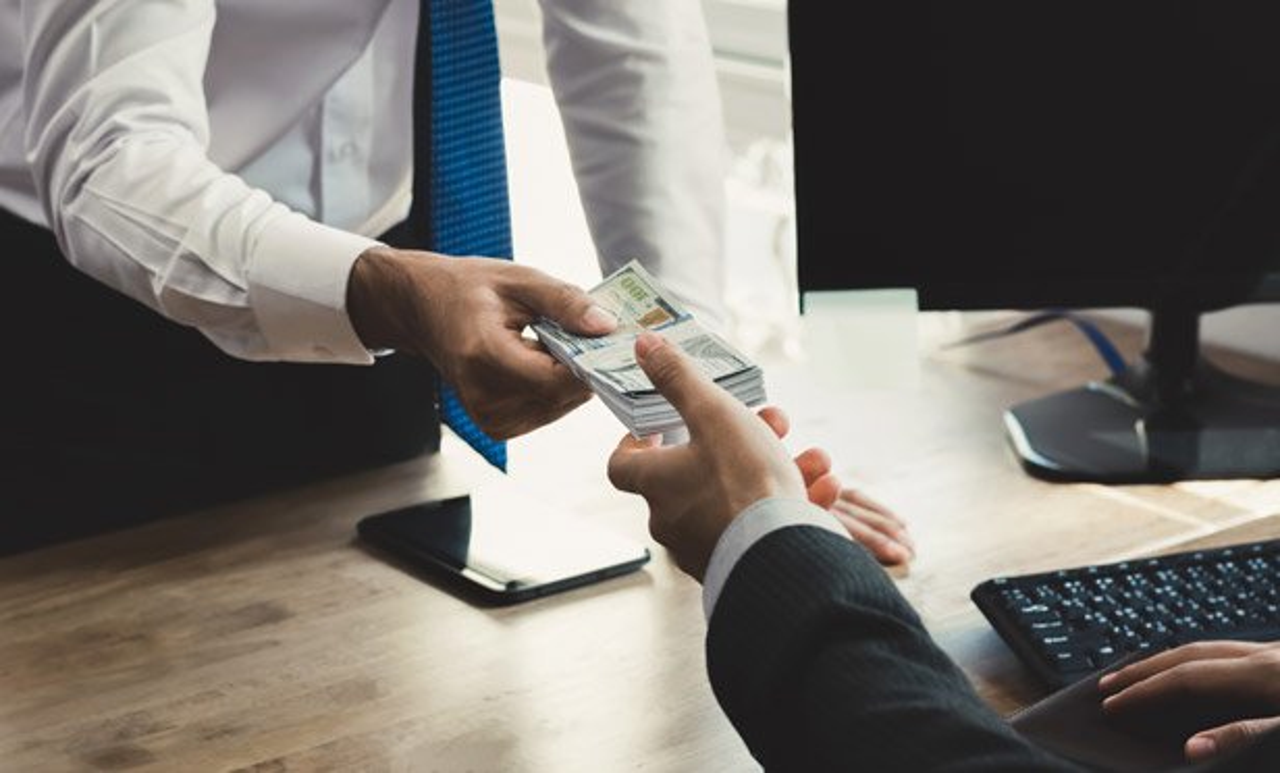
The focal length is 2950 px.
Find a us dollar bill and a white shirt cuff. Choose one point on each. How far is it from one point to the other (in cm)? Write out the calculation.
Us dollar bill: pixel (622, 345), depth ≈ 158.1 cm
White shirt cuff: pixel (306, 291), depth ≈ 168.8 cm
Gap across the image ≈ 18.4 cm
Depth gap = 168.8 − 158.1 = 10.7 cm
Distance = √(gap across the image² + depth gap²) = √(18.4² + 10.7²) = 21.3 cm
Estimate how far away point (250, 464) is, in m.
1.88
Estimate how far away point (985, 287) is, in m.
1.94
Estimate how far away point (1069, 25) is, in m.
1.90
